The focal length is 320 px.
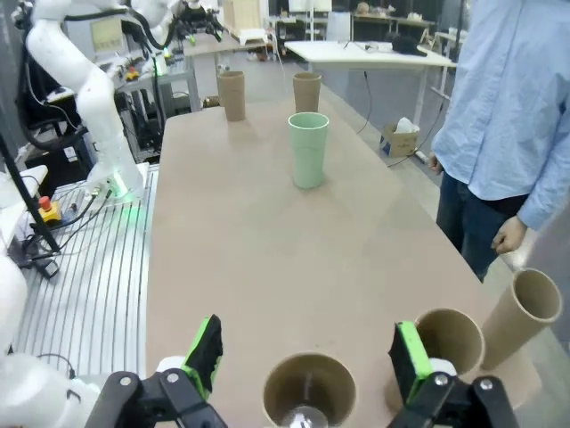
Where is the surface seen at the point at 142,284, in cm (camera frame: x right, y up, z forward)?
(-34.6, -14.7, 72.4)

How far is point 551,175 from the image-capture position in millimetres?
542

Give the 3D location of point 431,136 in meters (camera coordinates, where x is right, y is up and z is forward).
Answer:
(1.472, 0.878, 2.855)

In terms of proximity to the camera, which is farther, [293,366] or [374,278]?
[374,278]

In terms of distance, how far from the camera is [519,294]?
352 millimetres

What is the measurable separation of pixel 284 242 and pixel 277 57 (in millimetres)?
5324

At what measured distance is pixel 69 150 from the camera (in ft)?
6.512

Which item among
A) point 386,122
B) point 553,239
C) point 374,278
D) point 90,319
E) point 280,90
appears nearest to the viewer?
point 374,278

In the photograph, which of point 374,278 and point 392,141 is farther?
point 392,141

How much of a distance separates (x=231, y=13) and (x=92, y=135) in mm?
1965

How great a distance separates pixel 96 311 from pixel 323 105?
3.298ft

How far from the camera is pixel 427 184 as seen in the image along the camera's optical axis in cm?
227.5

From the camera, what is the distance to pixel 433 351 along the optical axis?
348 millimetres

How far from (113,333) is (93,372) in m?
0.105

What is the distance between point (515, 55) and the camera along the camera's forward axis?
1.591ft

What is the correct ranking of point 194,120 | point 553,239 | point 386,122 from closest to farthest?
1. point 194,120
2. point 553,239
3. point 386,122

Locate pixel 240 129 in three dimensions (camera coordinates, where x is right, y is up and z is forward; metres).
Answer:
(-0.138, 0.309, 0.995)

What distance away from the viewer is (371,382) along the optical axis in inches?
15.92

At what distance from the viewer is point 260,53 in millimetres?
5334

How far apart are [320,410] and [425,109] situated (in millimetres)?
3867

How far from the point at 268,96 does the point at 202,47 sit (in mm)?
1592

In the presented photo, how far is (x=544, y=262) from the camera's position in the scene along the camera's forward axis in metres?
1.601
